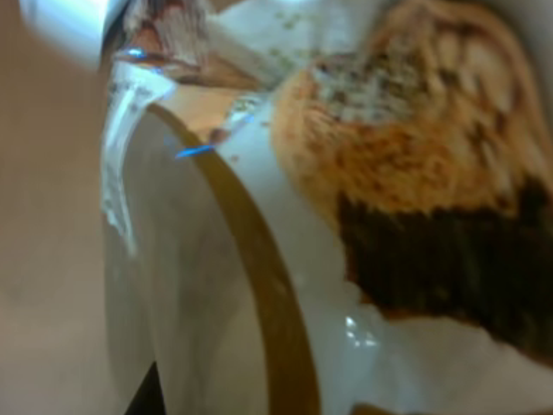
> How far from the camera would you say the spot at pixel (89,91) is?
Around 40.1 cm
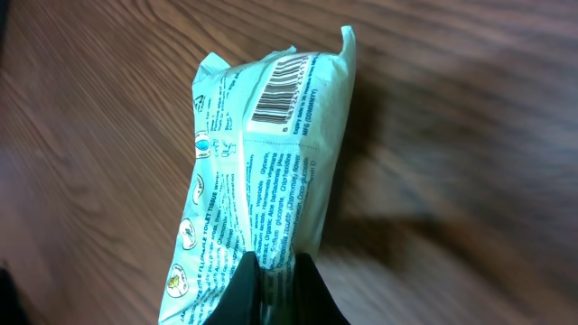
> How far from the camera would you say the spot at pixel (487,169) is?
Around 10.0 cm
